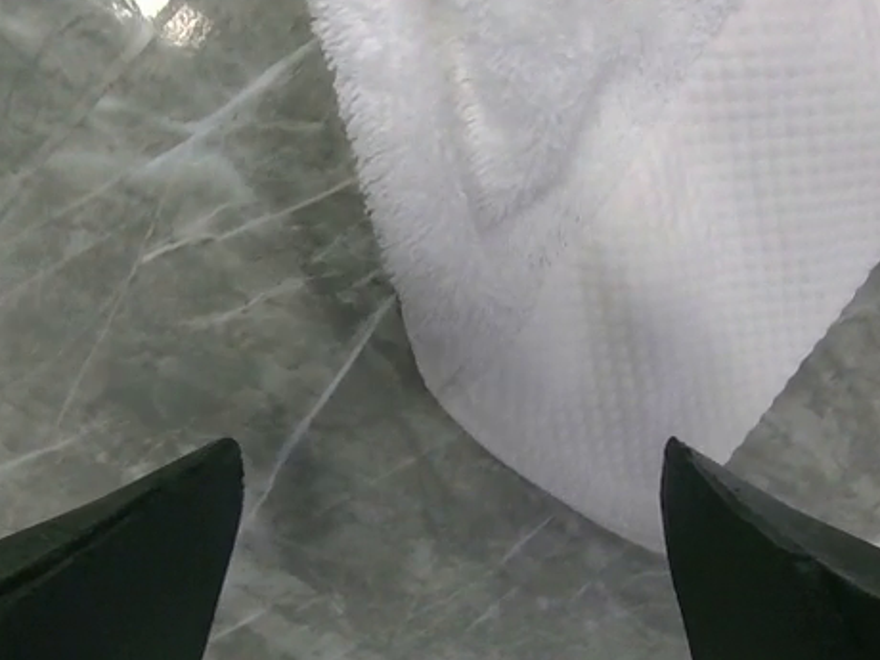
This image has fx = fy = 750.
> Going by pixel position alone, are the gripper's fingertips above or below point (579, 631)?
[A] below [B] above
B
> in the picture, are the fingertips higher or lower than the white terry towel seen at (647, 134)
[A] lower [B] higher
A
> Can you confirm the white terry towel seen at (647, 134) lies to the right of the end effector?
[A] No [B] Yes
B
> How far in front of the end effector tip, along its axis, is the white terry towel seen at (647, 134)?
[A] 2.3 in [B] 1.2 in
A
